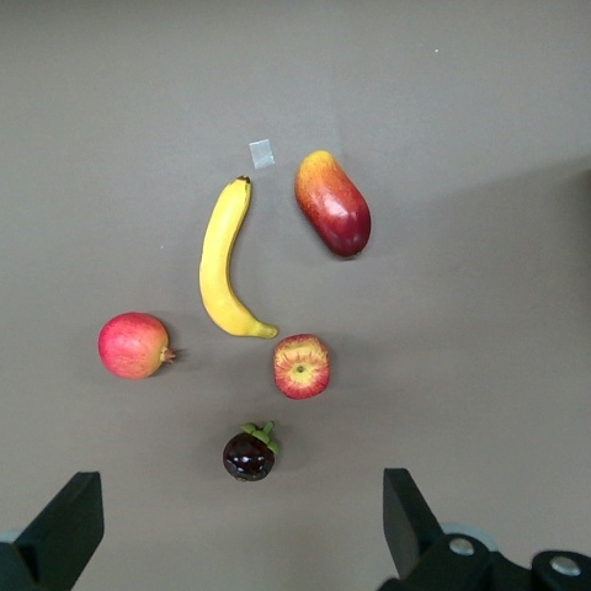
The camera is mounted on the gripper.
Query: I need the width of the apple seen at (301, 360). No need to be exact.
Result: 0.06 m
